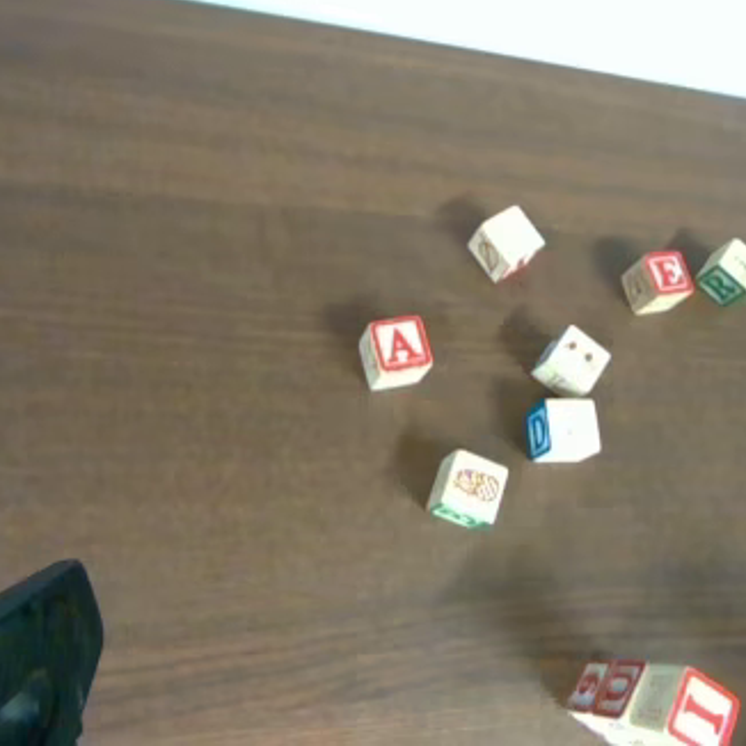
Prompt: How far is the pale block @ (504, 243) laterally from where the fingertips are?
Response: right by 22 millimetres

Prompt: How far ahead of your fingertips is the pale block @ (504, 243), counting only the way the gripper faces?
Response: 364 millimetres

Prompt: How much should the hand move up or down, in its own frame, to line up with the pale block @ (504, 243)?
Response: down by 77 millimetres

